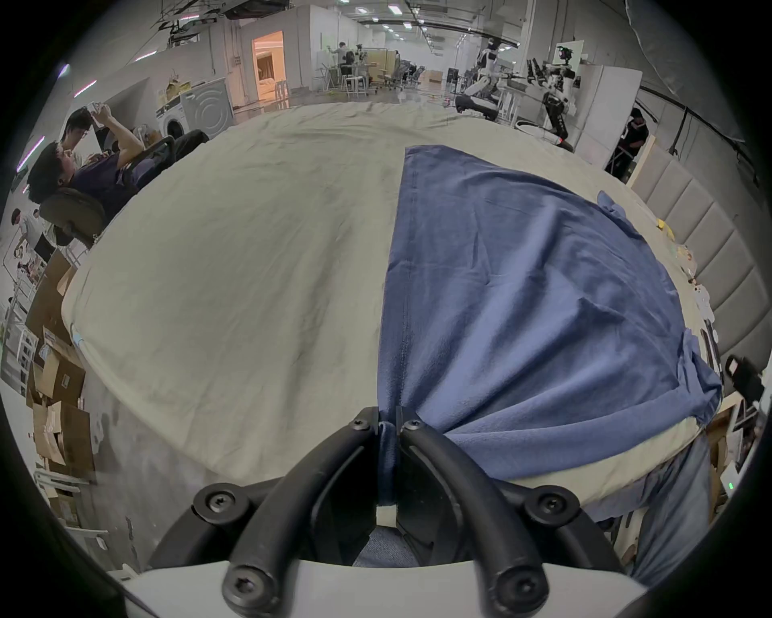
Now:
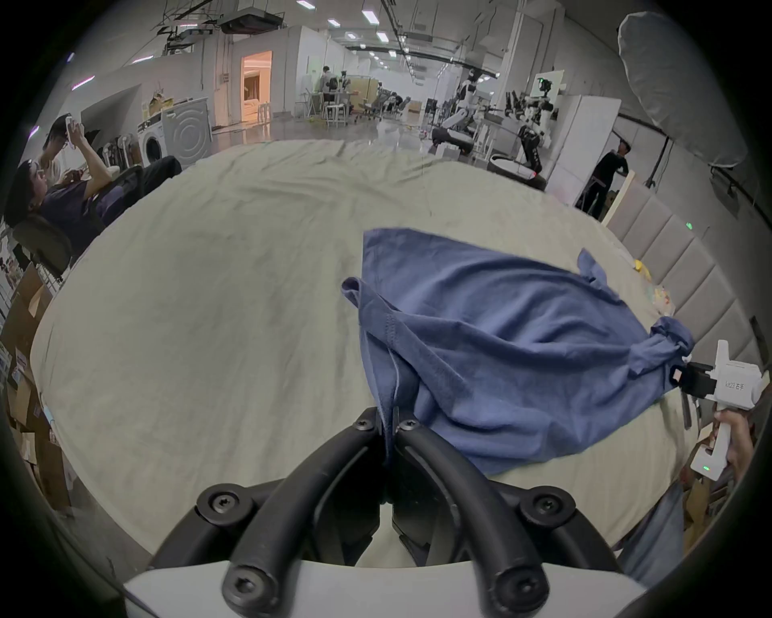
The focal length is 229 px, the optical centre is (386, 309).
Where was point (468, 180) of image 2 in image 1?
[491, 131]
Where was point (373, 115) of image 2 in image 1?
[394, 85]
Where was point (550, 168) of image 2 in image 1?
[576, 136]
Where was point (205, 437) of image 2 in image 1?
[254, 291]
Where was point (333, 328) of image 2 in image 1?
[380, 209]
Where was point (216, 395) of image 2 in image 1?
[270, 258]
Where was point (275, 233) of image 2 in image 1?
[321, 158]
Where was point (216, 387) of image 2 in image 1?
[271, 253]
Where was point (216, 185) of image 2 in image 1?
[255, 138]
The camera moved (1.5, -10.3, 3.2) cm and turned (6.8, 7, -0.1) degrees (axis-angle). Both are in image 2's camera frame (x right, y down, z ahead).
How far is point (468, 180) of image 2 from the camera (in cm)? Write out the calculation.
In image 1: (491, 131)
Lens distortion: too large to triangulate
Depth by eye ~ 61.3 cm
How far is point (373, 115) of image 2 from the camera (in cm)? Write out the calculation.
In image 1: (394, 85)
Lens distortion: too large to triangulate
Depth by eye ~ 457.0 cm
